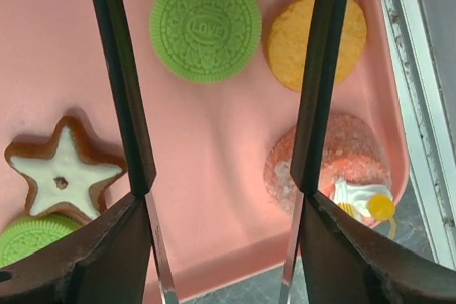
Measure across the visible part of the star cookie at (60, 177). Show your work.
Physical span ≈ 3.8 cm
Opposite edges: (27, 194), (106, 154)
Span in the image = √((106 − 27)² + (194 − 154)²) = 89 px
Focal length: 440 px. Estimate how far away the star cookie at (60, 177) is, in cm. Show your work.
Depth = focal length × physical span ÷ span in the image = 440 × 3.8 ÷ 89 = 18.8 cm
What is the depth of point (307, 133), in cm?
13.3
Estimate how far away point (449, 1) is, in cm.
19.9
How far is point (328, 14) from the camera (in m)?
0.123
